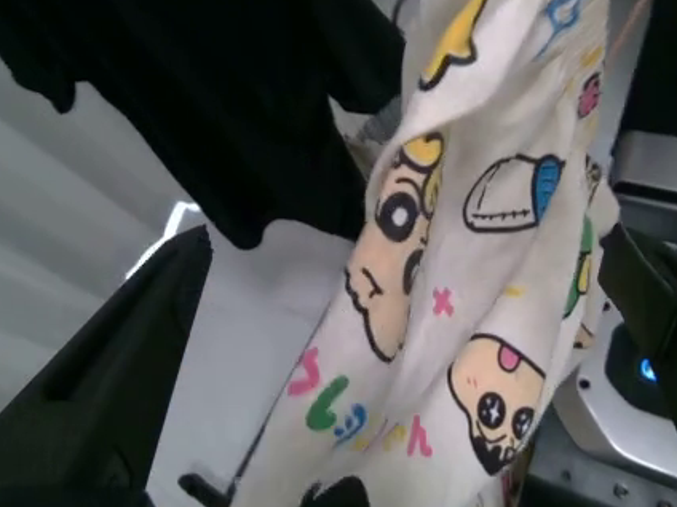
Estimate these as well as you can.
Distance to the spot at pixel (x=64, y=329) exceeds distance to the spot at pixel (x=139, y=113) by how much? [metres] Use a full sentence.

The spot at pixel (x=64, y=329) is farther from the camera than the spot at pixel (x=139, y=113) by 0.78m.

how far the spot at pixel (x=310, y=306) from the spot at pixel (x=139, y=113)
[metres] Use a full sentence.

A straight line from the spot at pixel (x=310, y=306) to the spot at pixel (x=139, y=113) would be 0.77m long.

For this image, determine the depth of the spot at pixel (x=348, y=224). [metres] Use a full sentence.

The camera is separated from the spot at pixel (x=348, y=224) by 1.00m.

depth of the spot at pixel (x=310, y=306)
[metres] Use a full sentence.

The distance between the lens and the spot at pixel (x=310, y=306) is 1.38m.

